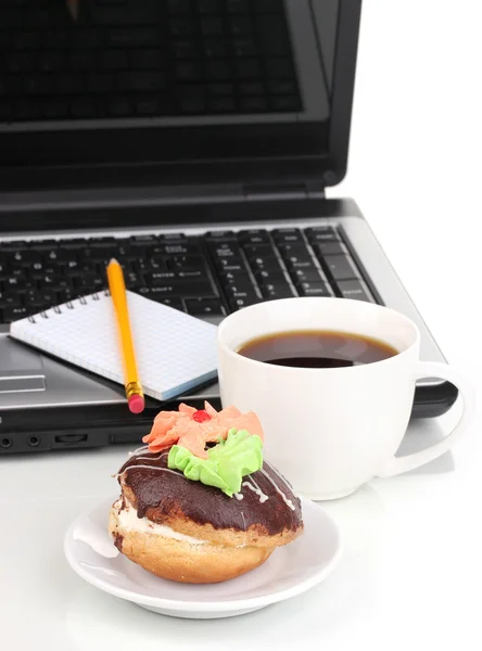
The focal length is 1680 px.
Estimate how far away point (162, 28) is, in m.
1.241
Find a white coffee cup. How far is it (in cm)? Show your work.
Location: (331, 400)
Opposite edges: (218, 337), (444, 450)
Size in the image = √((444 - 218)² + (450 - 337)²) = 253 px
Real size ≈ 13.8 cm
Depth = focal length × real size / size in the image = 1680 × 13.8 / 253 = 91.6 cm
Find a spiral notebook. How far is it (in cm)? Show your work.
Location: (153, 342)
Opposite edges: (14, 322), (216, 359)
Size in the image = √((216 - 14)² + (359 - 322)²) = 205 px
Real size ≈ 12.7 cm
Depth = focal length × real size / size in the image = 1680 × 12.7 / 205 = 104.1 cm
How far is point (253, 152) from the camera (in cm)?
129.0
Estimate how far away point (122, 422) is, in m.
0.978
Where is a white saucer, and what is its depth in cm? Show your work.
Location: (212, 597)
Opposite edges: (73, 569), (333, 566)
Size in the image = √((333 - 73)² + (569 - 566)²) = 260 px
Real size ≈ 13.1 cm
Depth = focal length × real size / size in the image = 1680 × 13.1 / 260 = 84.6 cm
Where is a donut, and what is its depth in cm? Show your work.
Location: (202, 500)
Opposite edges: (109, 518), (289, 485)
Size in the image = √((289 - 109)² + (518 - 485)²) = 183 px
Real size ≈ 9.1 cm
Depth = focal length × real size / size in the image = 1680 × 9.1 / 183 = 83.5 cm
